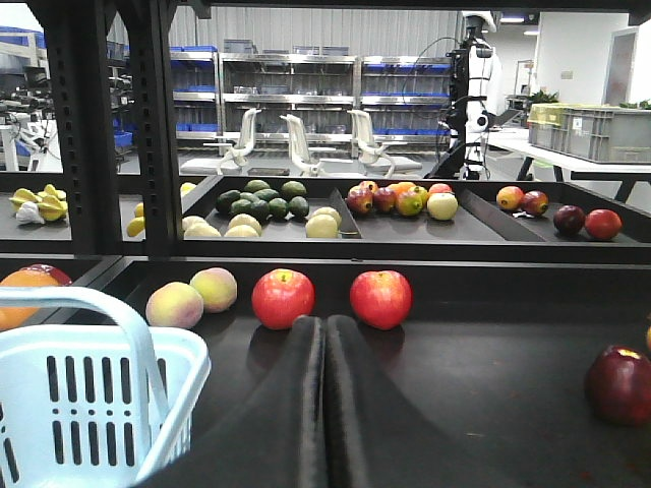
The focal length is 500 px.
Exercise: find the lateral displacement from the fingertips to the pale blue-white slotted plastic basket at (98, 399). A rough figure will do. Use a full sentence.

For the fingers to line up with the pale blue-white slotted plastic basket at (98, 399), the hand should shift 198 millimeters to the left.

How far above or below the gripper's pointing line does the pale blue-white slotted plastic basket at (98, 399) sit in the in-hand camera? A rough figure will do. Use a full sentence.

In the gripper's own frame, the pale blue-white slotted plastic basket at (98, 399)'s up/down displacement from the approach line is 236 millimeters down.

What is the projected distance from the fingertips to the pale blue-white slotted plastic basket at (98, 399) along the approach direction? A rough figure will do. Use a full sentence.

In the pointing direction, the distance still to close between the jaws and the pale blue-white slotted plastic basket at (98, 399) is 271 millimeters.

